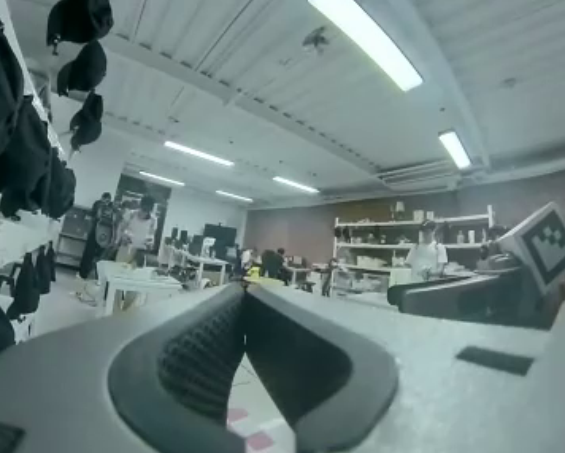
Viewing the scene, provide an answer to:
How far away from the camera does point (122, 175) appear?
3.902 m

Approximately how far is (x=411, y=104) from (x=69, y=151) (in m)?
3.255

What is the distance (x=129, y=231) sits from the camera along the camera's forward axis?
2.344 metres

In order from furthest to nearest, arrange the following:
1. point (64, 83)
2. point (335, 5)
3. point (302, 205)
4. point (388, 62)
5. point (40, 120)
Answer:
point (302, 205) > point (388, 62) > point (335, 5) > point (64, 83) > point (40, 120)

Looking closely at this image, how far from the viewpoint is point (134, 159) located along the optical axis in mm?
3926

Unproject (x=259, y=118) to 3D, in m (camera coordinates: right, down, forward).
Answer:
(-0.254, -1.298, 2.686)

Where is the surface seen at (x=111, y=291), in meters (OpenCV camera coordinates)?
(-1.198, 0.534, 1.498)

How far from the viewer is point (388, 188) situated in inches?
185.10

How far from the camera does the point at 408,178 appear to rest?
4.248 m

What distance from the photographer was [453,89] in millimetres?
1788

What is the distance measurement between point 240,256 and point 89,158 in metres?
3.620

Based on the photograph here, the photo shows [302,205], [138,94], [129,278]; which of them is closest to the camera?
[129,278]

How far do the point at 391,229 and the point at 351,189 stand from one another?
113.3 centimetres

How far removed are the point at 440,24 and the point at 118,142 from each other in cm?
498.7

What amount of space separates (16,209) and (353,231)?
5.067 meters

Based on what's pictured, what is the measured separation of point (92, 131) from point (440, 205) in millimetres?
4894

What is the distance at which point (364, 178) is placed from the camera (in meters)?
4.818

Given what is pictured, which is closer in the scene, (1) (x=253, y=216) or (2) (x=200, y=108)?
(2) (x=200, y=108)

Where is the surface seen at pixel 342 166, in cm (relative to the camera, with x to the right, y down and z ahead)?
(114.4, -110.2, 444.2)

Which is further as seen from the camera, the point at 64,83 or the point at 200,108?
the point at 200,108

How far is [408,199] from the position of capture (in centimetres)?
444.5

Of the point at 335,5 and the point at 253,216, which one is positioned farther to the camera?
the point at 253,216

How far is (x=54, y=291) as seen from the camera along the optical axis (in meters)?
2.356
